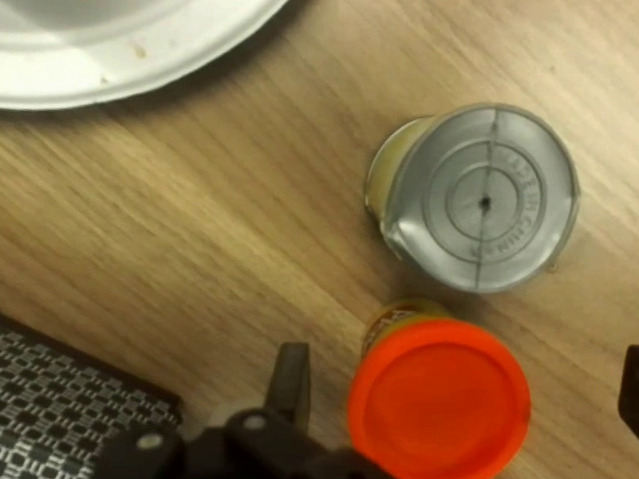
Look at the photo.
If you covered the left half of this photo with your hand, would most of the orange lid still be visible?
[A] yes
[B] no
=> [A]
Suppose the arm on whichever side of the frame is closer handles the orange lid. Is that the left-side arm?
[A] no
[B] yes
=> [A]
